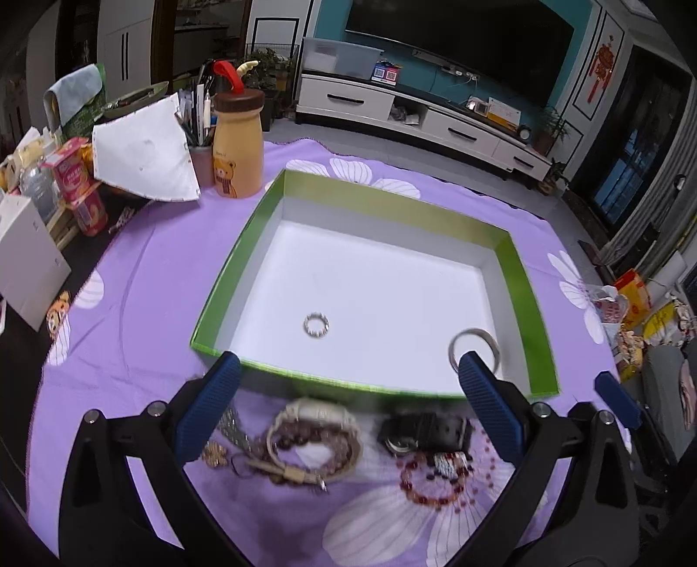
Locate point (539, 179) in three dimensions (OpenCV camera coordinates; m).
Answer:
(1.645, -0.835, 1.755)

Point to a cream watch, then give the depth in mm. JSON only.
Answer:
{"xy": [318, 410], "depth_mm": 157}

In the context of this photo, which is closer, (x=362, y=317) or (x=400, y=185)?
(x=362, y=317)

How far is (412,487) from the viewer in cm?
16.1

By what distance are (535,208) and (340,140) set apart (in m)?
1.556

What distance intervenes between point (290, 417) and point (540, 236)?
575 mm

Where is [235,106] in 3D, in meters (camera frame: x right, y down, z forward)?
(-0.126, -0.190, 0.236)

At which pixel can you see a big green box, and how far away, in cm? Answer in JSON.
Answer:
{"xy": [527, 288], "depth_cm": 23.3}

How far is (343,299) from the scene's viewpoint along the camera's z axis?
262 millimetres

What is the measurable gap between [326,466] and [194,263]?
231mm

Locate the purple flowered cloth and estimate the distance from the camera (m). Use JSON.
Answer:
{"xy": [144, 279], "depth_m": 0.222}

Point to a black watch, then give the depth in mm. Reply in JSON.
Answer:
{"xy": [425, 432], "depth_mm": 146}

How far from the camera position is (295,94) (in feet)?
4.986

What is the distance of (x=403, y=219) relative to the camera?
0.293 meters

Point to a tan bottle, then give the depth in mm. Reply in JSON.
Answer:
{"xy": [238, 148], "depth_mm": 279}

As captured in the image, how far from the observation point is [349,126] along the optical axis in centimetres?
161.8

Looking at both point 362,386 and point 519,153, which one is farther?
point 519,153

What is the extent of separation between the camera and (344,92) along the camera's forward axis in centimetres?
139.8

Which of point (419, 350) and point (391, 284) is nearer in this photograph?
point (419, 350)

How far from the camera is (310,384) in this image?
14.4cm

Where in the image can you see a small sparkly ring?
(316, 325)

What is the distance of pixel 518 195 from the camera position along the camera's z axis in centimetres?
171.8

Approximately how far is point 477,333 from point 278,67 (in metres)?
1.919
